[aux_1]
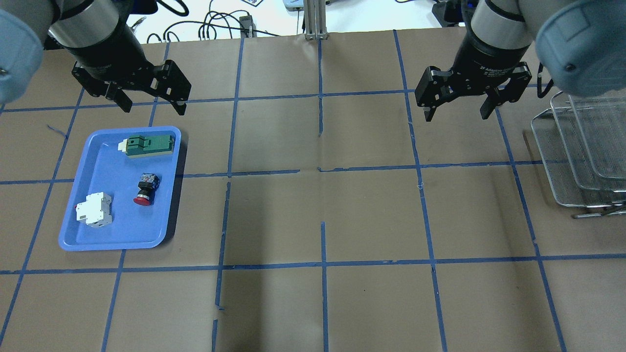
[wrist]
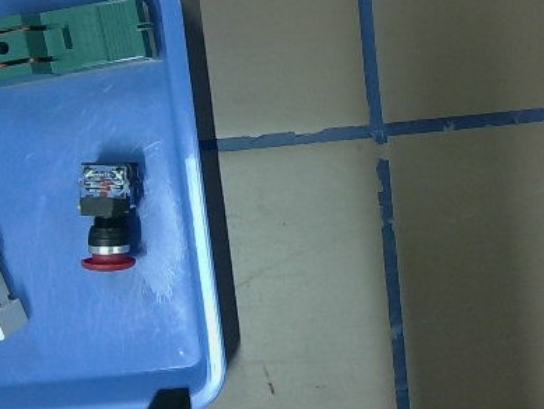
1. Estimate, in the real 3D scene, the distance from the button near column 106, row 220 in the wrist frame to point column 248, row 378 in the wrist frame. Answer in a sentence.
The button near column 106, row 220 in the wrist frame and point column 248, row 378 in the wrist frame sit about 16.8 cm from each other.
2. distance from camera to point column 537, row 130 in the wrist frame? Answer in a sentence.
The camera sees point column 537, row 130 in the wrist frame at a depth of 47.1 cm.
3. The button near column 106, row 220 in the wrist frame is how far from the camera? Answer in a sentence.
The image puts the button near column 106, row 220 in the wrist frame at a depth of 50.2 cm.
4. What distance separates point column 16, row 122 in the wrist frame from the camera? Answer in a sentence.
Relative to the camera, point column 16, row 122 in the wrist frame sits at a depth of 51.8 cm.
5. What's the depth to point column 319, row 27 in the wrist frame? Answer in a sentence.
Measured from the camera, point column 319, row 27 in the wrist frame is 47.6 cm away.
